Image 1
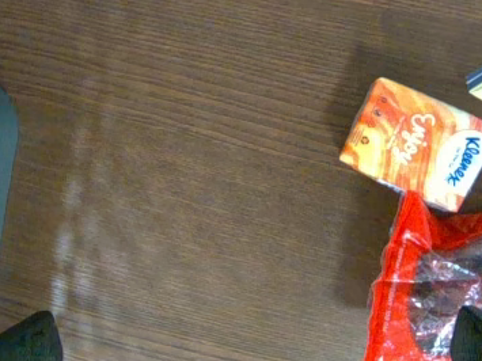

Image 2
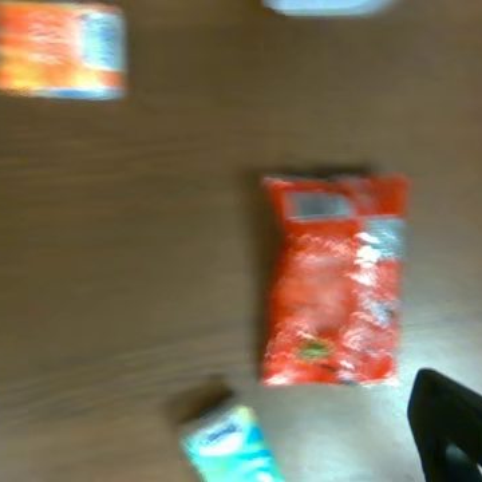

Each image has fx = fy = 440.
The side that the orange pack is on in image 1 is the right.
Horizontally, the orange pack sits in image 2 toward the left.
